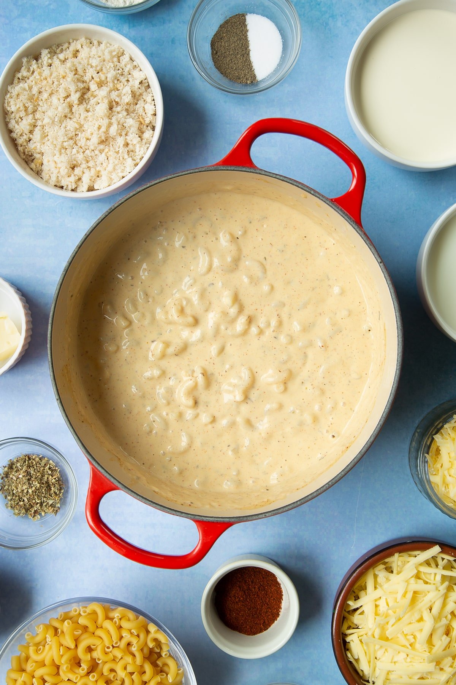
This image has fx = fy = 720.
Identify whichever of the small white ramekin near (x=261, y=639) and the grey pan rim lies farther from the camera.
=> the small white ramekin
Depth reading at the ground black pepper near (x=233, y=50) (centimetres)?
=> 57.6 cm
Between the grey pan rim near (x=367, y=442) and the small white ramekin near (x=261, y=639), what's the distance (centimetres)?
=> 20.5 cm
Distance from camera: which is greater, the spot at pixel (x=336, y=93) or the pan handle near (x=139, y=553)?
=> the spot at pixel (x=336, y=93)
